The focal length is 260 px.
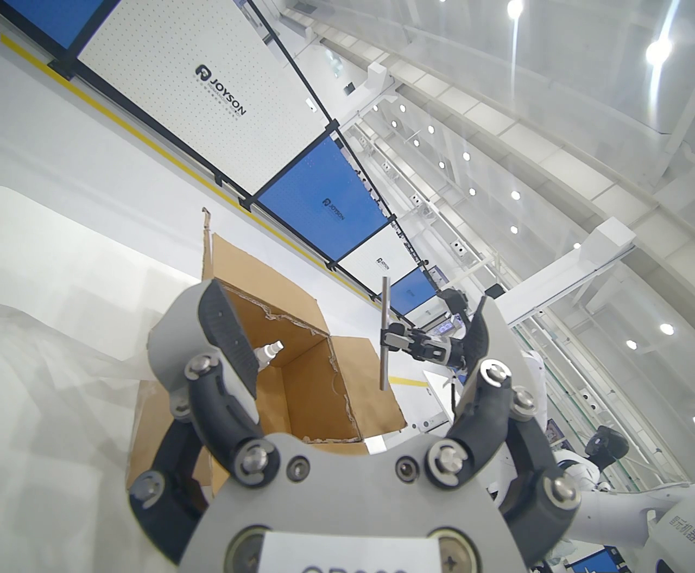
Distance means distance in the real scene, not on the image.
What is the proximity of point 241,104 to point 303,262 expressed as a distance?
1.564m

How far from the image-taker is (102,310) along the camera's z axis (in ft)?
1.244

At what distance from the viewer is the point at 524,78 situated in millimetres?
4226

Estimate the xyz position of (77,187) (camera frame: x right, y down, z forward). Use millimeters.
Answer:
(-1292, -469, 1132)

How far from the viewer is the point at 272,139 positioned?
7.189ft

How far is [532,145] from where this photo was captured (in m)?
4.955

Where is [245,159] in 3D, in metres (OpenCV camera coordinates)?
(-0.929, -1.118, 2.236)

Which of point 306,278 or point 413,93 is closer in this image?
point 306,278

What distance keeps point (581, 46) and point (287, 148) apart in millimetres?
4413

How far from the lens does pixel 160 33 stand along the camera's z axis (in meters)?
1.441

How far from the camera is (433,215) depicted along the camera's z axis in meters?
6.676

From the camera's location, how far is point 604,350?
546.3 centimetres

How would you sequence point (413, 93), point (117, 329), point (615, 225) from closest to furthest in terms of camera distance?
point (117, 329)
point (615, 225)
point (413, 93)

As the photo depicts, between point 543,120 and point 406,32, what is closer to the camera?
point 543,120

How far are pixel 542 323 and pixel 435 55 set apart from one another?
6.604 meters

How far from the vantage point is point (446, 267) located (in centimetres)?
661.8

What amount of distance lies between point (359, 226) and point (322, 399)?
293.3cm

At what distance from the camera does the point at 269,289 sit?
0.507 metres

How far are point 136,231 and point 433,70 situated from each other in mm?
6990

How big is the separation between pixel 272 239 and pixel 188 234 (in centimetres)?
104.3

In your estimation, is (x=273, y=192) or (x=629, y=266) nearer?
(x=273, y=192)

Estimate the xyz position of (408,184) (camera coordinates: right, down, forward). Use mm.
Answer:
(1415, -2574, 6463)

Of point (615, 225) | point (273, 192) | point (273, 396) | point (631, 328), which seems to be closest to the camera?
point (273, 396)
